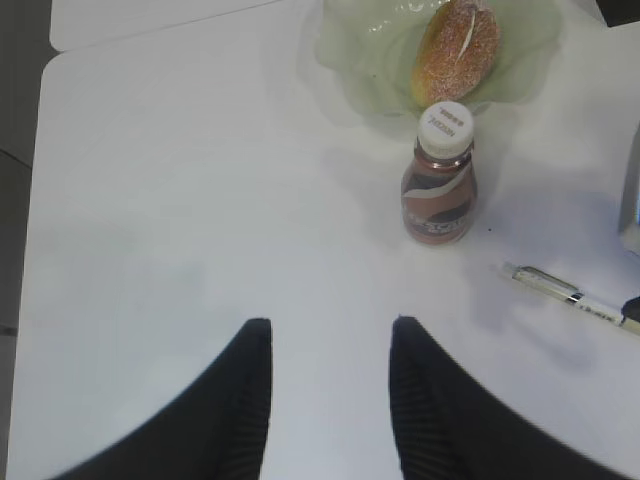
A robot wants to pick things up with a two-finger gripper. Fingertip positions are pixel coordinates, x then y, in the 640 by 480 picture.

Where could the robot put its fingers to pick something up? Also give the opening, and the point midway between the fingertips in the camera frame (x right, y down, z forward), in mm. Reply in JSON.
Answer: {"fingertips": [[396, 157], [490, 163]], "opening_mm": 58, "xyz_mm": [77, -40, 314]}

